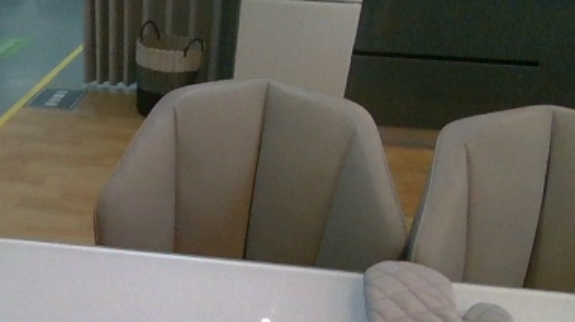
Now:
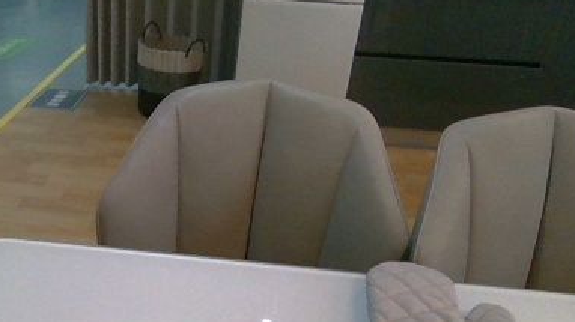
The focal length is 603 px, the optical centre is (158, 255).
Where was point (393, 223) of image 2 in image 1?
[391, 222]
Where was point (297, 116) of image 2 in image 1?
[294, 115]
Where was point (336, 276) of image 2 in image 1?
[334, 275]
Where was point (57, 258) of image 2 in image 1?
[55, 258]
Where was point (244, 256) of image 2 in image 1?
[242, 256]
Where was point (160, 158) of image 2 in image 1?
[157, 158]
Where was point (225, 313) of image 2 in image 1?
[222, 313]
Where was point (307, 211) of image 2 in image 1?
[305, 210]
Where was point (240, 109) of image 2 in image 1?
[237, 108]
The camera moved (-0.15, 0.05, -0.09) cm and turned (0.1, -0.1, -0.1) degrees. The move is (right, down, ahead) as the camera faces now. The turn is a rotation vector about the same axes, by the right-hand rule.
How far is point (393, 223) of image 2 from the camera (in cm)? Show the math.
Same point in image 1: (391, 222)
Lens distortion: small
With the camera's turn undone = (391, 222) rotated by (-0.1, 0.1, 0.1) degrees = (392, 223)
Disparity in x = 392 - 393 = -1 px, too small to triangulate
Estimated depth ≈ 82.9 cm
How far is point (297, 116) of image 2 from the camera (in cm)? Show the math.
Same point in image 1: (294, 115)
Lens distortion: small
With the camera's turn undone = (294, 115) rotated by (-0.1, 0.1, 0.1) degrees = (295, 116)
Disparity in x = 295 - 297 = -2 px, too small to triangulate
Estimated depth ≈ 84.5 cm
